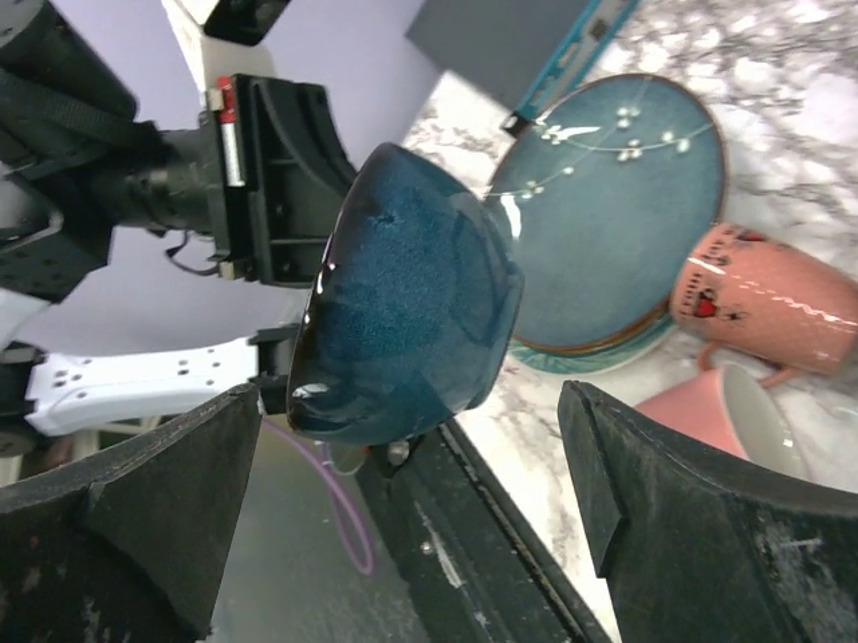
In the camera view, which side of the pink mug at <721, 407>, right or left, faces away from the gripper?
right
Taking image rows numbered from the top, is the row of the pink mug at <721, 407> minus the row of the lettered salmon mug at <764, 300> negative or positive?
positive
